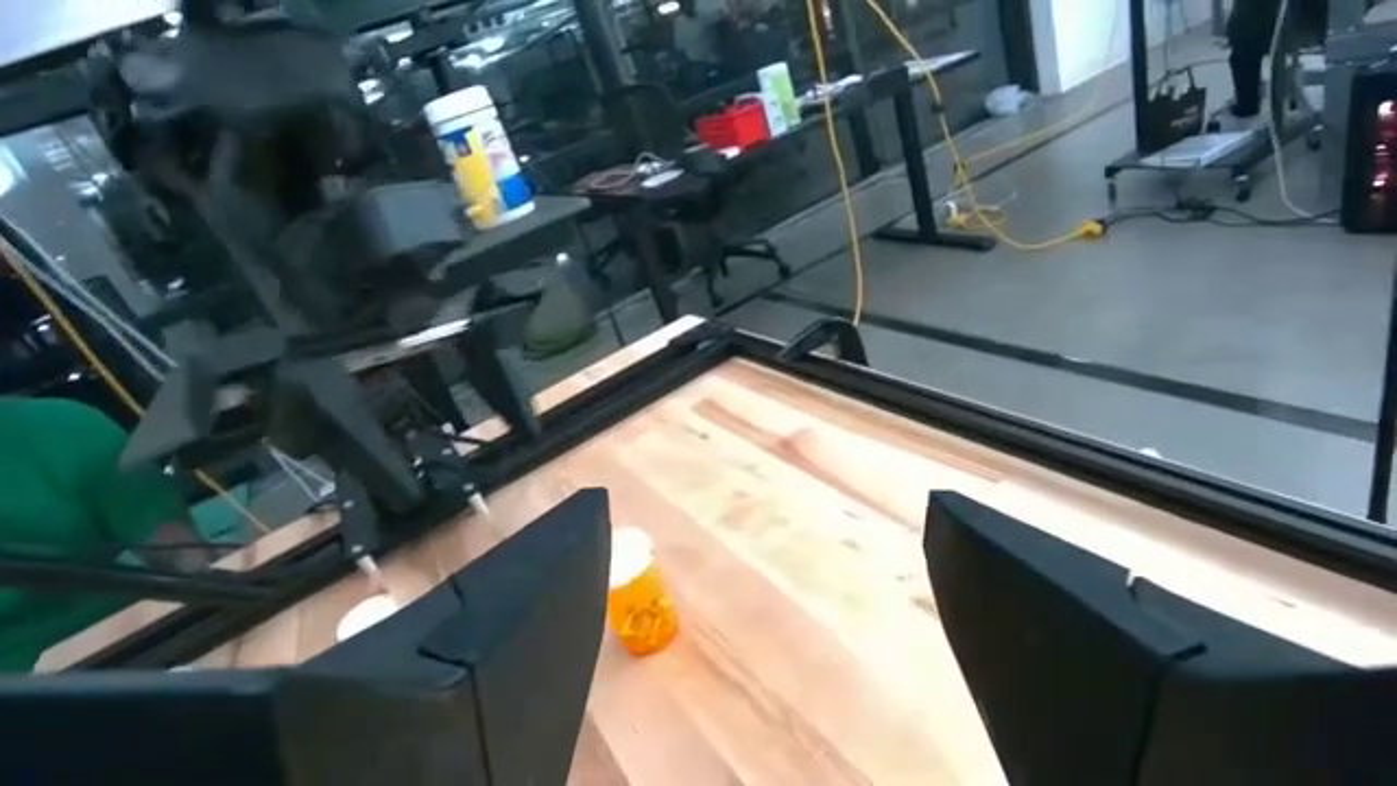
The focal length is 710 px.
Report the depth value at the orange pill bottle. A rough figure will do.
Approx. 42 cm

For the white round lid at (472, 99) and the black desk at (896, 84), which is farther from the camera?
The black desk

